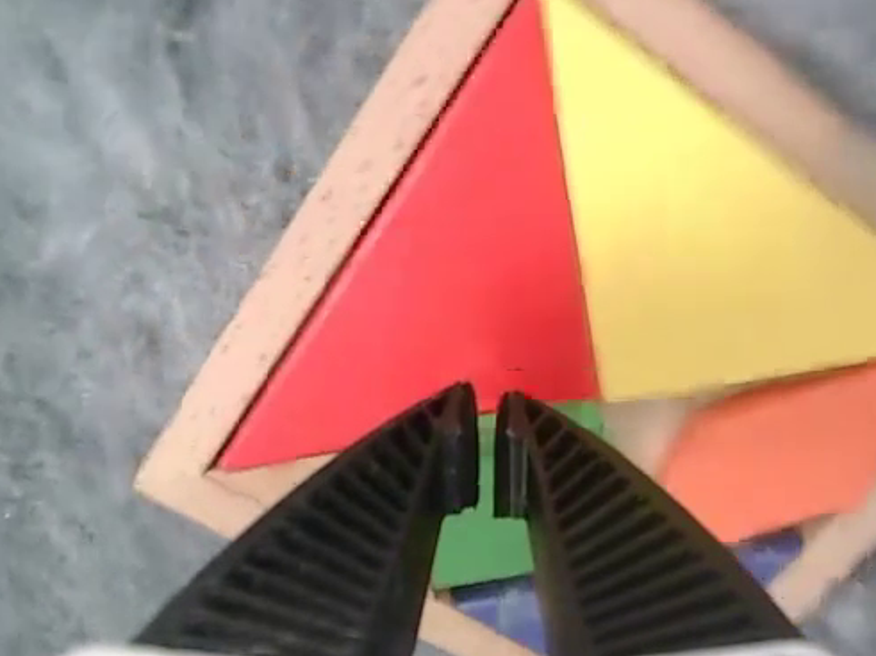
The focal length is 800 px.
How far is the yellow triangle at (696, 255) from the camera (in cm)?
13.8
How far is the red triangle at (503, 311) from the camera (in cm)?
14.1
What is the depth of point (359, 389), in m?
0.14
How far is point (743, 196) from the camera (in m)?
0.13
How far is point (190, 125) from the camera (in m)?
0.13
